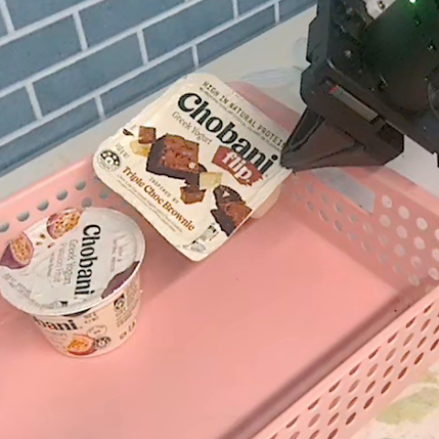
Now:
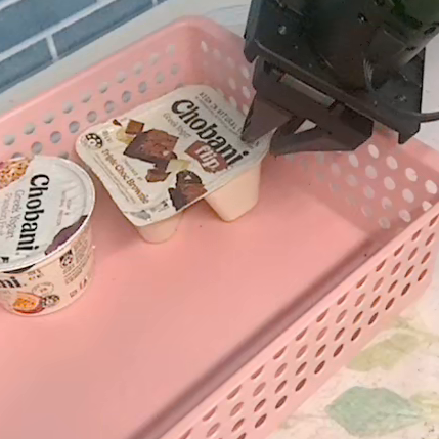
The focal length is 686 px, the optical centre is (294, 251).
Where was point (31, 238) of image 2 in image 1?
[87, 284]
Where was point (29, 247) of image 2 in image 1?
[85, 291]
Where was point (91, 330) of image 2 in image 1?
[132, 376]
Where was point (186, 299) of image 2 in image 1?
[223, 349]
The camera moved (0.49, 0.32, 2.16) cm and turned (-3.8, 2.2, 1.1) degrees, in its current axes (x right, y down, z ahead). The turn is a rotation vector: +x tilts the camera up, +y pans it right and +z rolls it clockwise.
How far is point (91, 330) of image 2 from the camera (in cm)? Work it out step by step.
Same point in image 1: (132, 376)
Lens distortion: small, but non-square pixels can throw off triangulation
Depth by eye ≈ 42.3 cm
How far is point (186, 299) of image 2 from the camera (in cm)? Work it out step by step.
Same point in image 1: (223, 349)
Lens distortion: small, but non-square pixels can throw off triangulation
Depth by eye ≈ 43.4 cm
